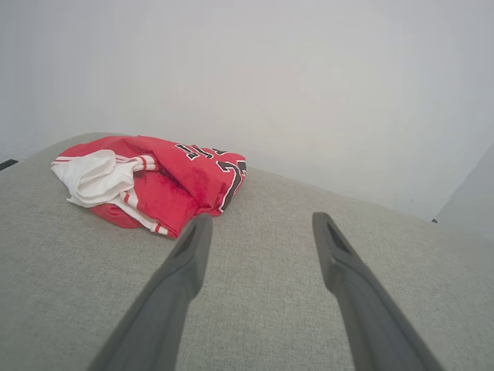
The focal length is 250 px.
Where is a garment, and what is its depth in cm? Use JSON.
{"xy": [148, 181], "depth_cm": 29.0}
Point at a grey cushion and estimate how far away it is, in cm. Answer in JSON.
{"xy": [46, 271], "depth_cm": 21.2}
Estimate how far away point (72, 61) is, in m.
0.658
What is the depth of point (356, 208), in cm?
44.4
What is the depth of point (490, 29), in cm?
52.9
